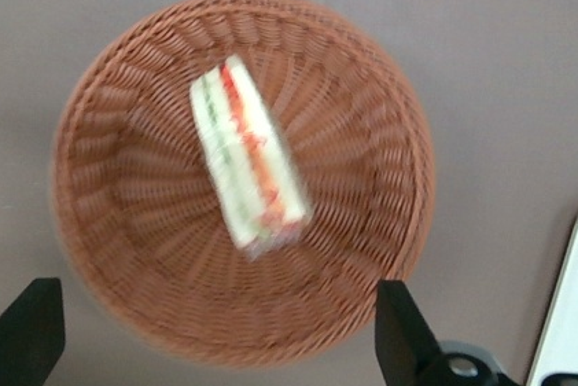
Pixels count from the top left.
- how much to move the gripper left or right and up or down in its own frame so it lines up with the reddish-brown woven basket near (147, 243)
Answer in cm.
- The sideways and vertical offset from the gripper's axis to the reddish-brown woven basket near (147, 243) is 8.5 centimetres to the left and 10.3 centimetres down.
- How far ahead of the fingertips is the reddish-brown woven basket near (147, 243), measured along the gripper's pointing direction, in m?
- Still 0.279 metres.
